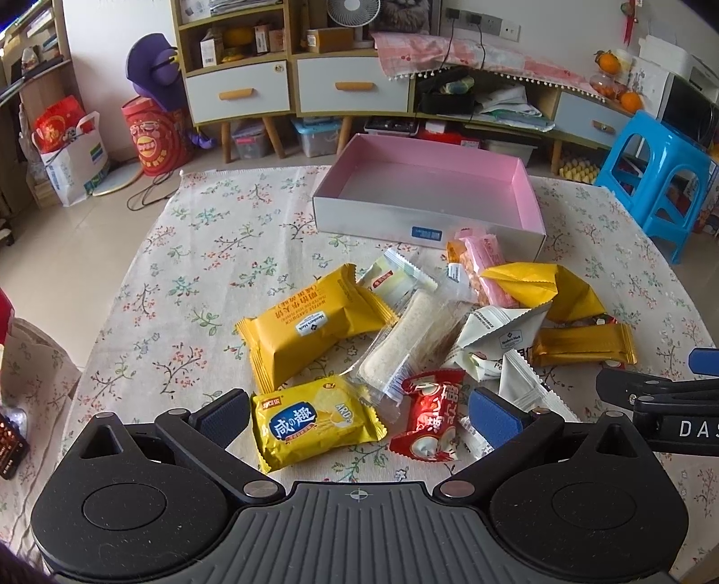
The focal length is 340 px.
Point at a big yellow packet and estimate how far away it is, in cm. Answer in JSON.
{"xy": [310, 328], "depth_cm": 24.8}
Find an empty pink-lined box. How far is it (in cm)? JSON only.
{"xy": [427, 189], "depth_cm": 43.2}
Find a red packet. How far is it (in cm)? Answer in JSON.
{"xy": [432, 416], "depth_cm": 22.0}
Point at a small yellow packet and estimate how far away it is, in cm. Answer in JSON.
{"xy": [310, 425], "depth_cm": 21.9}
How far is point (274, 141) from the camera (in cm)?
109.8
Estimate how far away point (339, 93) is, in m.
0.932
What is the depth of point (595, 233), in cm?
39.7
